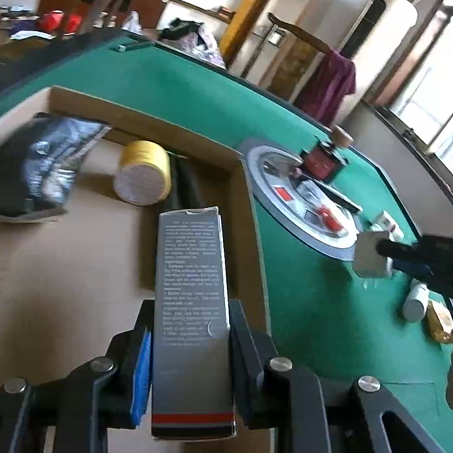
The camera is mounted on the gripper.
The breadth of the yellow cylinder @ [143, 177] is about 3.9 centimeters.
